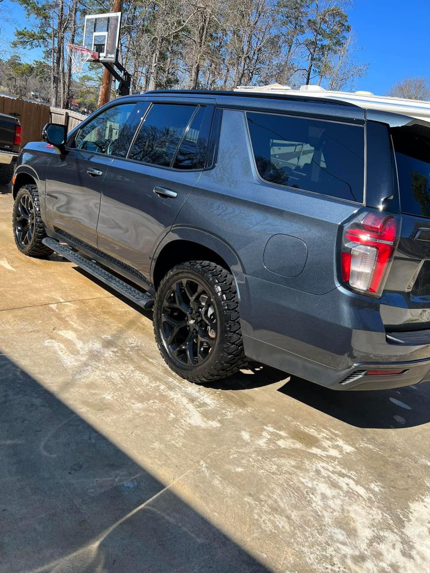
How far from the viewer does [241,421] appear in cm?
295

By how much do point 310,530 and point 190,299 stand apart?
1591 millimetres

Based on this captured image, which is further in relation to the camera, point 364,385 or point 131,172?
point 131,172

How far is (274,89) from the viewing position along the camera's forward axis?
324 inches

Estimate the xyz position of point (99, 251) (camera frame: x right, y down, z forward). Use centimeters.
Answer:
(-104, -31, 420)

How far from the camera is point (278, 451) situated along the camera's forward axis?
271cm

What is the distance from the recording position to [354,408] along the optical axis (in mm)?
3471

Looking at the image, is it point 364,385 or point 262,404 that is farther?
point 262,404

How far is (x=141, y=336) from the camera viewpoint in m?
3.92

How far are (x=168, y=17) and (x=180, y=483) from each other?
87.2 ft

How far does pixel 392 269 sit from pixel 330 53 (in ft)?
105

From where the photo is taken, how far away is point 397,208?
2.34m

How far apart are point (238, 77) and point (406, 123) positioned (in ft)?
83.7

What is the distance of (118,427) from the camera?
263cm

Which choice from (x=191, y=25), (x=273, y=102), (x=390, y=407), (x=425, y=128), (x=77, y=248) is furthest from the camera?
(x=191, y=25)

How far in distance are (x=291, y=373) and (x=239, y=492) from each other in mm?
716

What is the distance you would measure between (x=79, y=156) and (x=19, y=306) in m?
1.49

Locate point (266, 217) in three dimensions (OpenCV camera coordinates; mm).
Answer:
(291, -392, 2648)

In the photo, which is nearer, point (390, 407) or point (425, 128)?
point (425, 128)

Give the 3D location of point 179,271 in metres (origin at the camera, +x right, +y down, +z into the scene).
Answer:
(-0.25, -0.10, 3.22)

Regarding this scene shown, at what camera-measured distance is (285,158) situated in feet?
9.07

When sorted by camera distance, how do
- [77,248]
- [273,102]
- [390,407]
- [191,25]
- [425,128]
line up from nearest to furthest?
1. [425,128]
2. [273,102]
3. [390,407]
4. [77,248]
5. [191,25]

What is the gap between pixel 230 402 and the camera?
10.4 ft
